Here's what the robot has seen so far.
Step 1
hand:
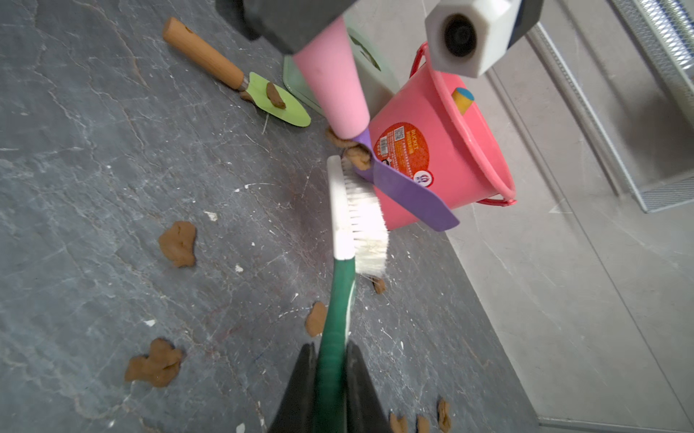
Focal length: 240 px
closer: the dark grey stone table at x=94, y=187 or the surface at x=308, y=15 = The surface at x=308, y=15
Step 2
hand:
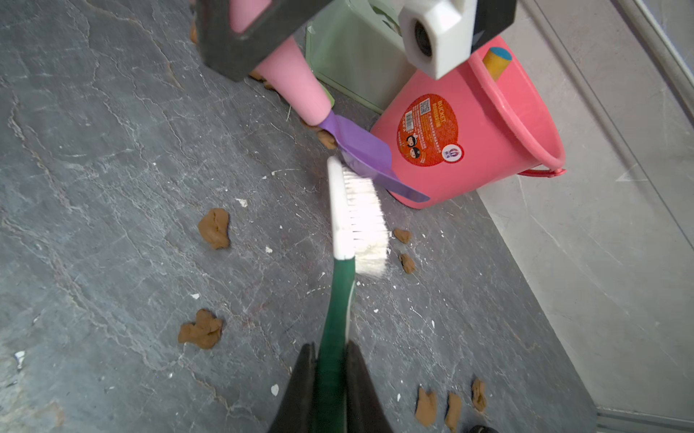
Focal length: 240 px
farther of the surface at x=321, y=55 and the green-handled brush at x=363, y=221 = The surface at x=321, y=55
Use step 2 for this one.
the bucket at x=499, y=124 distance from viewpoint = 23.8 centimetres
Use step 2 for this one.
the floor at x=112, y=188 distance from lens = 19.0 centimetres
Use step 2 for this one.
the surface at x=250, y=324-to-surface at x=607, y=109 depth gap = 20.9 centimetres
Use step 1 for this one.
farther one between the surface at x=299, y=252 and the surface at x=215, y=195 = The surface at x=299, y=252
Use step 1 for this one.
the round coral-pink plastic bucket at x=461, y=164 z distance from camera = 26.9 centimetres
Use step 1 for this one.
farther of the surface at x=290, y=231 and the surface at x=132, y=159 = The surface at x=290, y=231
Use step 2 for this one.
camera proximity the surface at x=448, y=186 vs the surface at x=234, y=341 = The surface at x=234, y=341
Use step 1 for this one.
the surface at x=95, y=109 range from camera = 19.1 centimetres
